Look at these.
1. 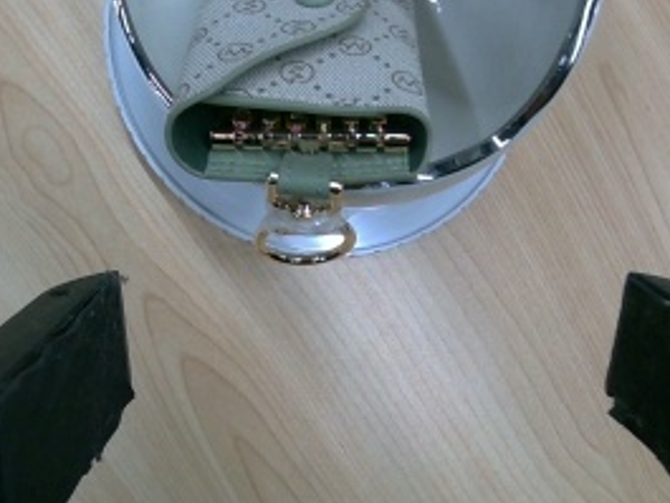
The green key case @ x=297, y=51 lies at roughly five inches from the camera.
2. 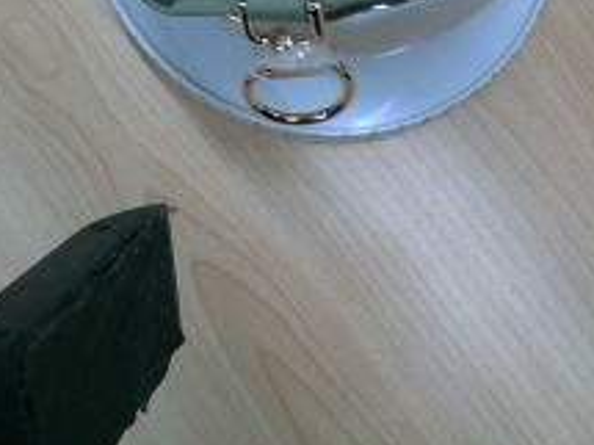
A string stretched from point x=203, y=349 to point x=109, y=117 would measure three inches.
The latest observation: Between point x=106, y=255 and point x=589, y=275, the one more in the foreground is point x=106, y=255.
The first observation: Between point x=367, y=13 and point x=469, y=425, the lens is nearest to point x=367, y=13.
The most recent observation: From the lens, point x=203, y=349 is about nine inches away.
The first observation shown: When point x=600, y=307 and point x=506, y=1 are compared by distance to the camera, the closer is point x=506, y=1.
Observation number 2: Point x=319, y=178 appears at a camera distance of nine inches.
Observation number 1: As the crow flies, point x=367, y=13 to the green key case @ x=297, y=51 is one inch.
